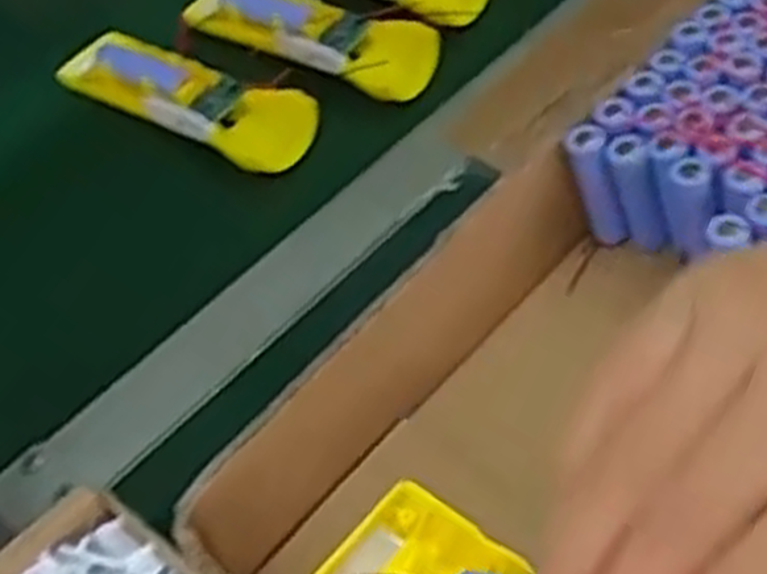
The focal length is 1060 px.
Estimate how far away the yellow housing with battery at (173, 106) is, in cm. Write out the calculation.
Endpoints: (62, 64), (312, 145)
Real span ≈ 14.6 cm
Span in pixels = sqrt((312 - 62)^2 + (145 - 64)^2) = 263 px
Distance = focal length * real span / span in pixels = 1060 * 14.6 / 263 = 58.8 cm
